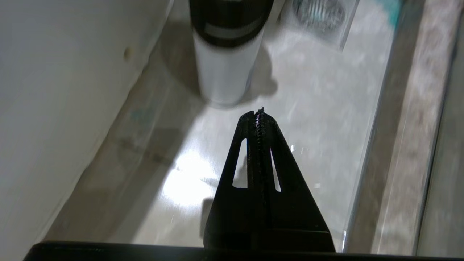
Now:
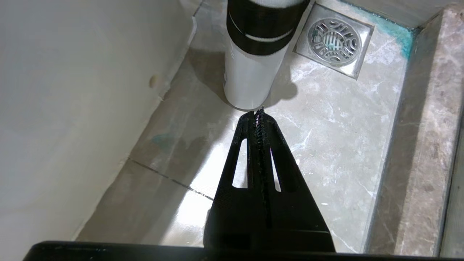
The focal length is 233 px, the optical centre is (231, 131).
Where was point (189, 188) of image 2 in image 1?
[170, 167]
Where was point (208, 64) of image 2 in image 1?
[188, 37]
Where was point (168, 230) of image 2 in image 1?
[150, 208]
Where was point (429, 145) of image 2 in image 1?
[414, 113]
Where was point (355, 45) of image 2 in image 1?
[341, 14]
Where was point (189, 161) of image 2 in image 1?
[171, 137]
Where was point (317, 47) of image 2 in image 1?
[302, 19]
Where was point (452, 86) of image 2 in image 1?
[438, 52]
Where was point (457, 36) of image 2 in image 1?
[445, 1]
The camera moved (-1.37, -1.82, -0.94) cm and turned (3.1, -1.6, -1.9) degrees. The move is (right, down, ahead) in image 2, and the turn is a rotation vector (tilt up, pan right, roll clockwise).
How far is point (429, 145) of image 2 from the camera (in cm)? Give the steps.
In image 1: (414, 113)
Lens distortion: too large to triangulate
Depth ≈ 28.2 cm
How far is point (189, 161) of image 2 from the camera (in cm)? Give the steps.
In image 1: (171, 137)
Lens distortion: small
Without the rotation = (171, 137) rotated by (-3.1, 1.6, 1.9) degrees = (177, 148)
Parallax in y = 148 − 161 = -13 px
Pixels from centre = 148 − 131 = 17 px
Depth = (focal length × move down − pixels from centre × move ahead) / parallax = (233 × (-1.82) − 17 × (-0.94)) / (-13) = (-424.06 − (-15.98)) / (-13) = -408.08 / (-13) = 31.4 cm
